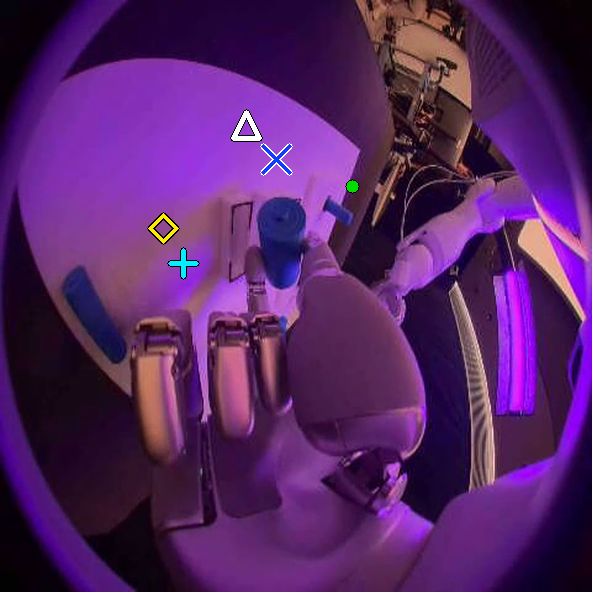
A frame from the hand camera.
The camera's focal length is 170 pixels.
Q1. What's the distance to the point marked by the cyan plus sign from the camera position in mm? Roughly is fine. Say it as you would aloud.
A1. ninety-eight millimetres

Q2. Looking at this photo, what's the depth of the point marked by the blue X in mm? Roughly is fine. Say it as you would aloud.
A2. one hundred twenty millimetres

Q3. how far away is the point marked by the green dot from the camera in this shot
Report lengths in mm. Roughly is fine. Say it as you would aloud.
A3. three hundred thirteen millimetres

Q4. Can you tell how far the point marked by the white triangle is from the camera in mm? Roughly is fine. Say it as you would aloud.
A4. eighty-three millimetres

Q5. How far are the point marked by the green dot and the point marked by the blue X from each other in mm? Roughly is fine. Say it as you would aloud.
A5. two hundred fifty-nine millimetres

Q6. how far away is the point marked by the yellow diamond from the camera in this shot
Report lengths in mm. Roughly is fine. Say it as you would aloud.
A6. seventy-five millimetres

